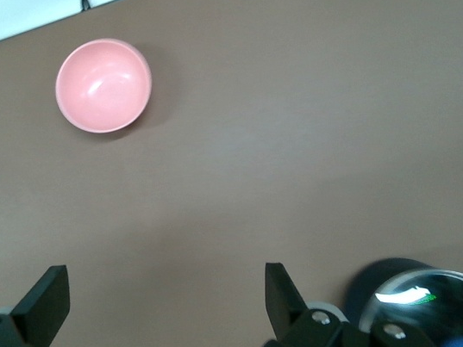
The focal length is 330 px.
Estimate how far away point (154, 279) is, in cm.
48.3
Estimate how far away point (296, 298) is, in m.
0.117
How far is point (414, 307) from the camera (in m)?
0.410
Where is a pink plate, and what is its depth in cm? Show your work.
Location: (103, 78)
Edges: (56, 85), (150, 85)
Span in pixels = 150 - 56 = 94 px
True span ≈ 13.9 cm
Depth = focal length × true span / span in pixels = 330 × 13.9 / 94 = 48.8 cm
